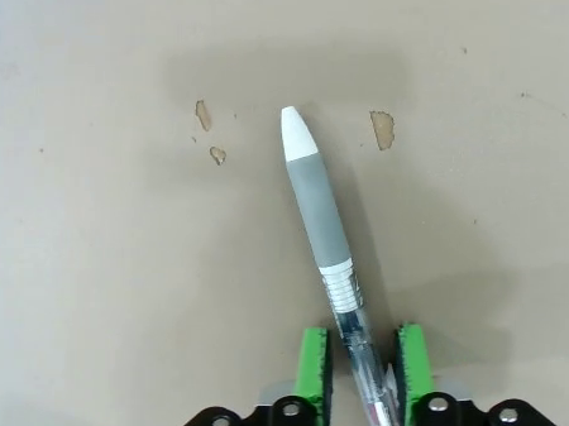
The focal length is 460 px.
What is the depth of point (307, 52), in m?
0.13
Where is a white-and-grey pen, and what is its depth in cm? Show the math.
Location: (304, 161)
Edges: (327, 294), (359, 284)
Span in the image = √((359 − 327)² + (294 − 284)²) = 34 px
Physical span ≈ 1.0 cm
Depth = focal length × physical span / span in the image = 460 × 1.0 / 34 = 13.5 cm
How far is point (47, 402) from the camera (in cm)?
17.6
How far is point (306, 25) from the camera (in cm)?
13.1
